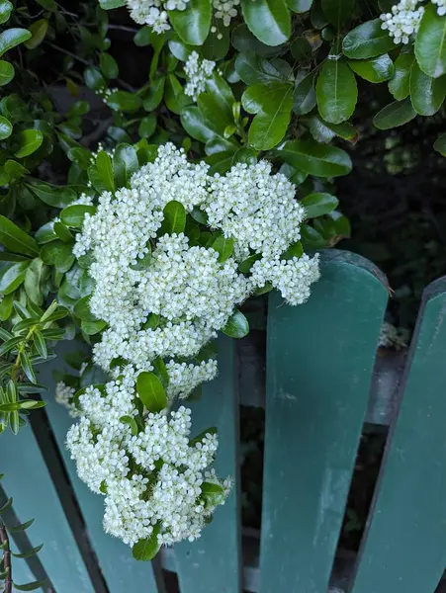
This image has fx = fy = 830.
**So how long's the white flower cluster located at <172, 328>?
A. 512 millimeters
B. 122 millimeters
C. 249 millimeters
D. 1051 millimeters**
C

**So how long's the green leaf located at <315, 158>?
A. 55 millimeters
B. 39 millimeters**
A

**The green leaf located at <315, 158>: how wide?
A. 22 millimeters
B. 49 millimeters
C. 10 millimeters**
A

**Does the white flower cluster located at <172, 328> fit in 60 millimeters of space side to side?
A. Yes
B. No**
B

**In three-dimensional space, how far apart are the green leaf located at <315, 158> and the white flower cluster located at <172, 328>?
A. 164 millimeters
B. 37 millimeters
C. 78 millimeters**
A

